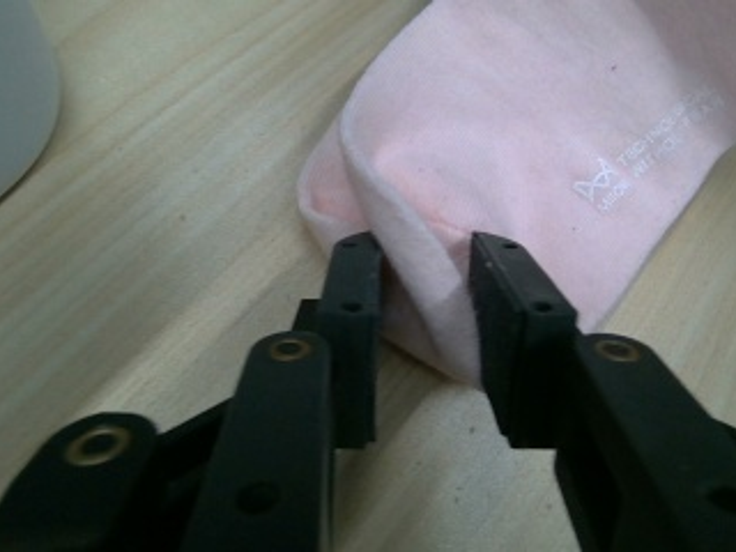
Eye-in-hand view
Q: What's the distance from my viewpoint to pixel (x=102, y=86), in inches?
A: Around 4.7 in
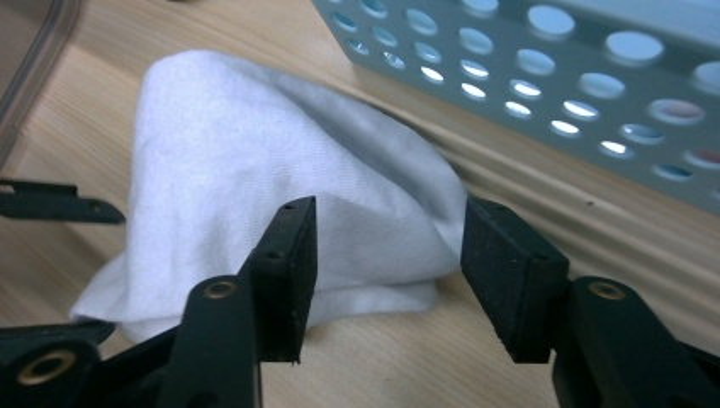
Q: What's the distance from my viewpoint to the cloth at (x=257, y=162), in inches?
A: Around 4.0 in
